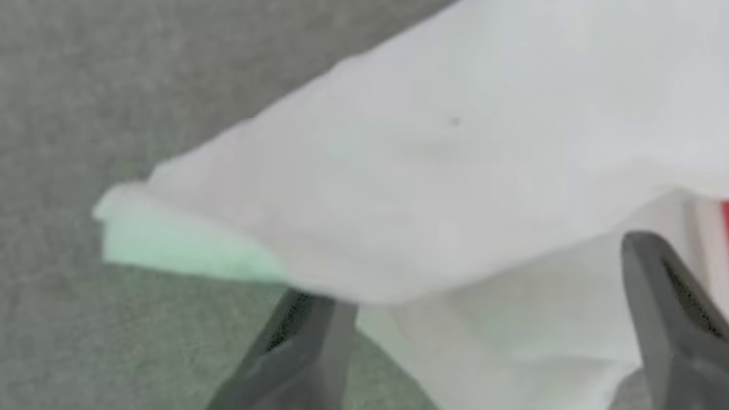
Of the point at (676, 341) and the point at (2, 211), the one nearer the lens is the point at (676, 341).
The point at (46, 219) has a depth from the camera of 13.7cm.
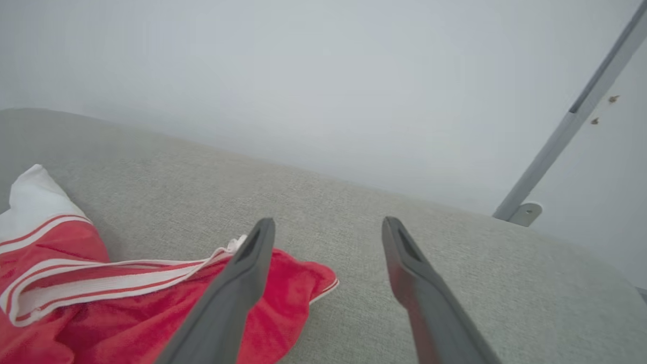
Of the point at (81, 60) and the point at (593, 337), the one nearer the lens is the point at (593, 337).
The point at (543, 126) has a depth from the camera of 39.9cm.
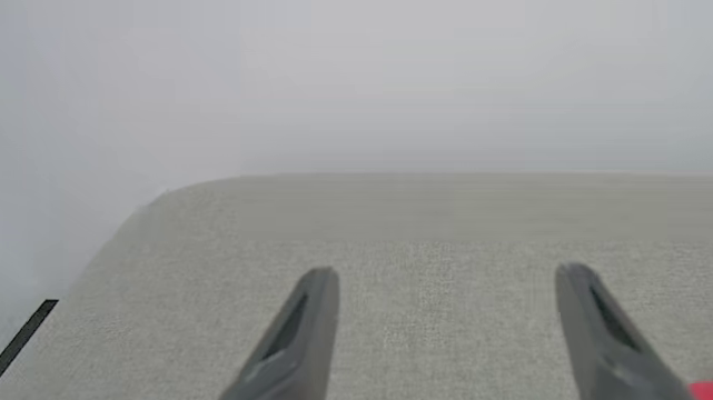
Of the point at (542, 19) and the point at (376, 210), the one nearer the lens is the point at (376, 210).
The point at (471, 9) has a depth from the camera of 50.1cm.
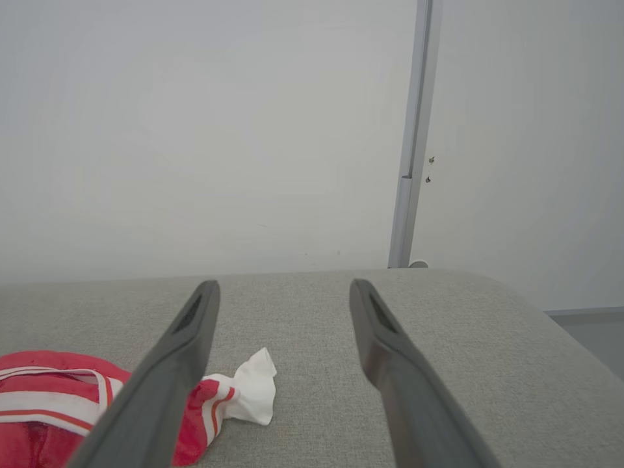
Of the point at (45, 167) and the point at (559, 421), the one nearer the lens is the point at (559, 421).
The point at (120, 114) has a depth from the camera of 50.1cm.
